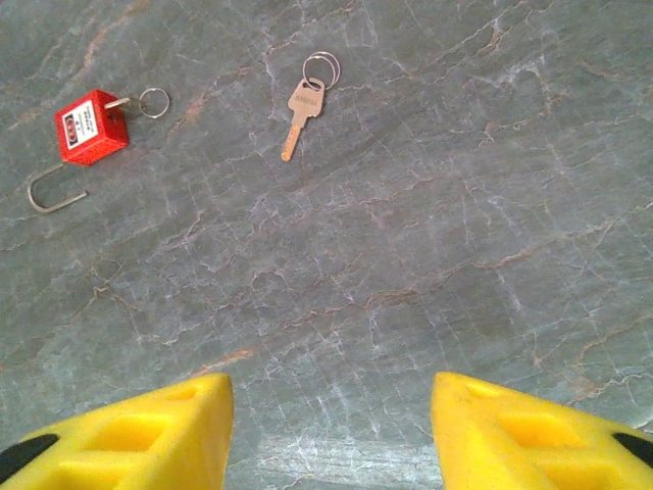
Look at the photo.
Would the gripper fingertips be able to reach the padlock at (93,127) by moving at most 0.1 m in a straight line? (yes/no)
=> No
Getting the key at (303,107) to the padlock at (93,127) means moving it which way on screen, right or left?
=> left
